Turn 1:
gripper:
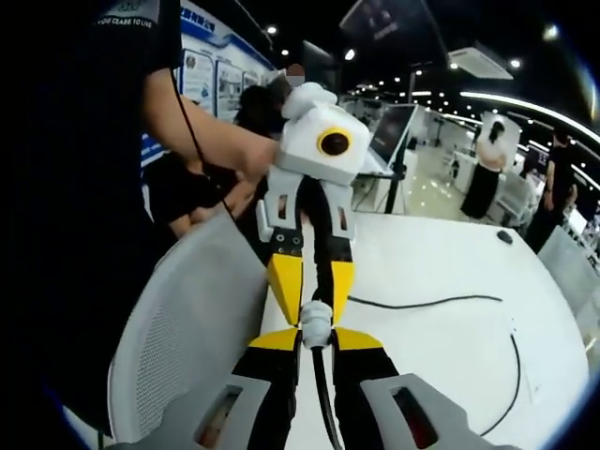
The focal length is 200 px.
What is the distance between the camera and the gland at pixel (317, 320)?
approximately 11.5 cm
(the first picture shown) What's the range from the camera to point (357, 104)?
approximately 438.5 cm
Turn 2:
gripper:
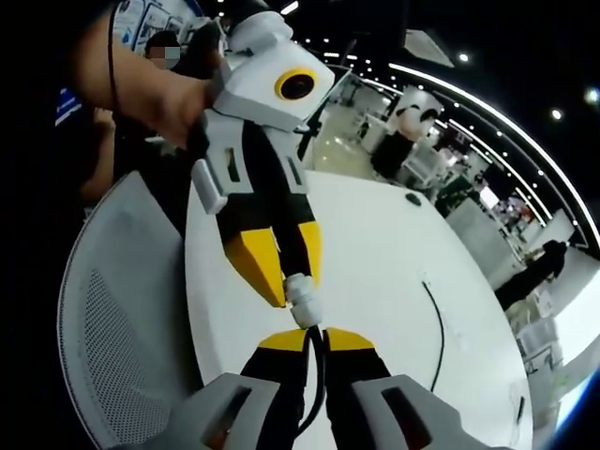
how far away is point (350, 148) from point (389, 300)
approximately 388.3 cm
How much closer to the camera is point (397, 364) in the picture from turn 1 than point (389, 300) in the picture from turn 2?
16.1 cm
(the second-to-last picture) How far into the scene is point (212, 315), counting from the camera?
approximately 26.7 cm
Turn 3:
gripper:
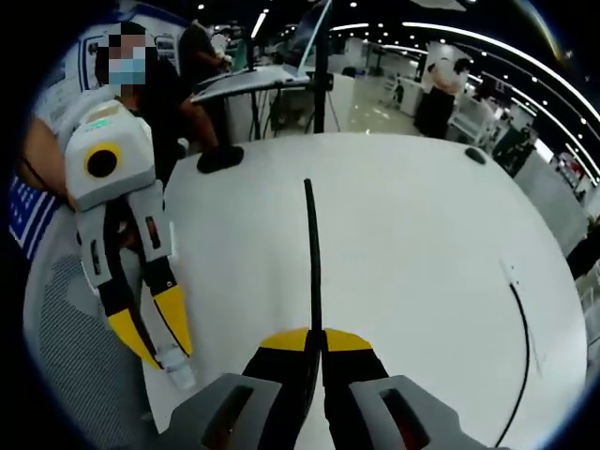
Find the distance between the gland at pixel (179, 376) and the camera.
approximately 8.0 cm
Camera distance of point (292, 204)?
approximately 29.3 cm
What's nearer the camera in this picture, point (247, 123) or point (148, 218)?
point (148, 218)
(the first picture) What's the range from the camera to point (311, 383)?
approximately 23.1 cm
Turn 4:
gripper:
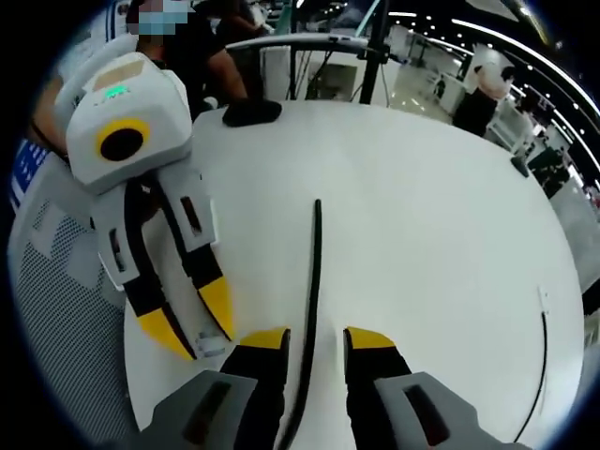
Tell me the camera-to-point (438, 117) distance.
approximately 231.6 cm
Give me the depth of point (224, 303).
approximately 11.9 cm
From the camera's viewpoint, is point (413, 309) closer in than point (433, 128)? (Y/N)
Y
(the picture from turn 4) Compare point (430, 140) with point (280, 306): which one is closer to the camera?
point (280, 306)
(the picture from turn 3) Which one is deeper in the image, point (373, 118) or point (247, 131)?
point (373, 118)
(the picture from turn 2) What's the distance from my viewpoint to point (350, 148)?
approximately 374.4 cm
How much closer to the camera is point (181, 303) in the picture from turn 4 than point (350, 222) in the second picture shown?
41.9 cm
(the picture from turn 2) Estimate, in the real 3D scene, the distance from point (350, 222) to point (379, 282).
approximately 19.6 cm
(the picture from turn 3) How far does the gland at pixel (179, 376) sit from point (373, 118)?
approximately 350.0 cm
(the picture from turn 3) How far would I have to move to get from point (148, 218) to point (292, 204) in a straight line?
approximately 20.9 cm
